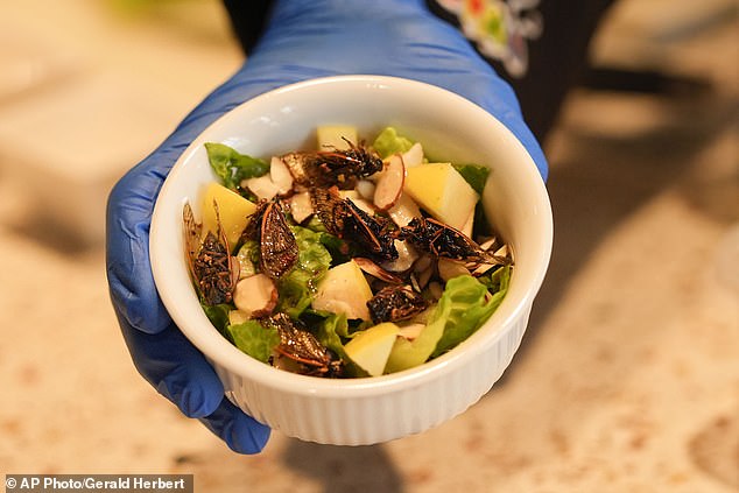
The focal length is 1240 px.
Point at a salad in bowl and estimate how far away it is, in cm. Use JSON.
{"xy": [344, 253], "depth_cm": 33.8}
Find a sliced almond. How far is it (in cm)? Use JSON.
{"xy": [389, 183], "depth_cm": 34.1}
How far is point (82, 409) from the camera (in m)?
0.453
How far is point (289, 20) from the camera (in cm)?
43.8
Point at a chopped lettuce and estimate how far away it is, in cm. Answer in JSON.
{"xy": [449, 321], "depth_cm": 31.5}
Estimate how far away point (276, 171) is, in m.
0.354
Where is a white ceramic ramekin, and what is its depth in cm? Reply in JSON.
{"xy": [392, 391], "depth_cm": 29.9}
